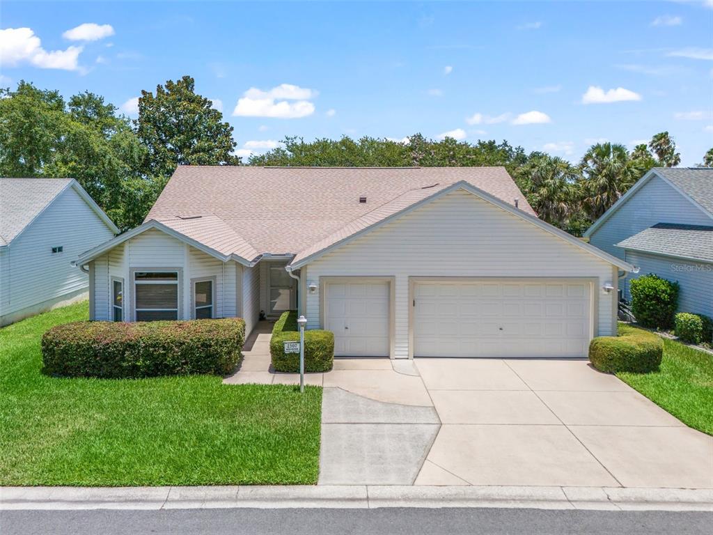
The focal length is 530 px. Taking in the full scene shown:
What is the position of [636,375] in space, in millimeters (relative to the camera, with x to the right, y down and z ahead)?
(6617, 2563, 12500)

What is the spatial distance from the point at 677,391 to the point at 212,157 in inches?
1284

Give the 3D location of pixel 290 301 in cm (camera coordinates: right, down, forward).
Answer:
(-252, 131, 2000)

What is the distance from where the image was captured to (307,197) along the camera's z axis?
859 inches

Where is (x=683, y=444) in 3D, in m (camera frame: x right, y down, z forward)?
(5.42, 2.94, 8.75)

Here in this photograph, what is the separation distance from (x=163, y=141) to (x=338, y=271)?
2751cm

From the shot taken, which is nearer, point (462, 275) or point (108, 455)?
point (108, 455)

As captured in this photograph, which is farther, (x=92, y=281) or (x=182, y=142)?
(x=182, y=142)

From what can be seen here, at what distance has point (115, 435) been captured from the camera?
28.7 ft

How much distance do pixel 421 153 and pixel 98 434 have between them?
144ft

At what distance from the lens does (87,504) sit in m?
6.83

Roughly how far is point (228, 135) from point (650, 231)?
28664 mm

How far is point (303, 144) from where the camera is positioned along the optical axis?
165 ft

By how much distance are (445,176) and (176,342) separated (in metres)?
15.1

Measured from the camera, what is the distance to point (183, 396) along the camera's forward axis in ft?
35.4

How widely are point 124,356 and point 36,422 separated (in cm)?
278

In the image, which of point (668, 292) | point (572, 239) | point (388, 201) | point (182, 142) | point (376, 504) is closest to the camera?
point (376, 504)

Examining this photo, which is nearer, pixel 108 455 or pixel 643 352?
pixel 108 455

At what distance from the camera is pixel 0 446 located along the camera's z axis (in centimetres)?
838

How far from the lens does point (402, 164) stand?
1871 inches

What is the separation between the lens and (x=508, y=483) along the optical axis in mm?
7445

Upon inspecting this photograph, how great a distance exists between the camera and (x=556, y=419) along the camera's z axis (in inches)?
391

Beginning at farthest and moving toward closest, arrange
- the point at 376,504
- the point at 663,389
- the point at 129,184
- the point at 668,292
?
the point at 129,184, the point at 668,292, the point at 663,389, the point at 376,504
